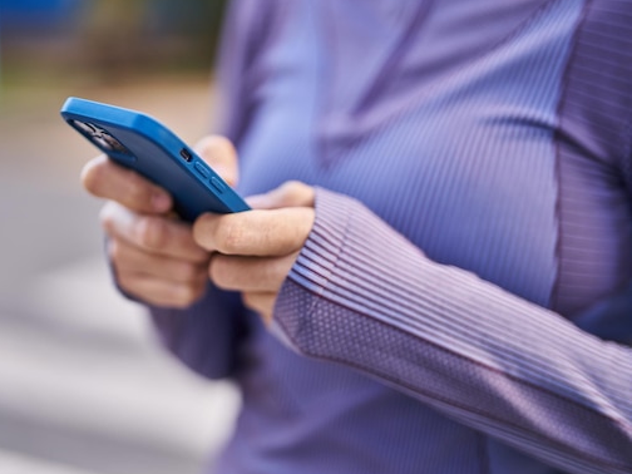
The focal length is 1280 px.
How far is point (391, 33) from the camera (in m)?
0.93
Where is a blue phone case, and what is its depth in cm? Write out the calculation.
Location: (153, 156)
Endpoints: (65, 100), (241, 211)
Size in the image = √((241 - 65)² + (211 - 100)²) = 208 px
Actual size ≈ 12.0 cm
Distance = focal length × actual size / size in the image = 1280 × 12.0 / 208 = 73.8 cm
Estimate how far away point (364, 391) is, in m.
0.86
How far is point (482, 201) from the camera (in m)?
0.83
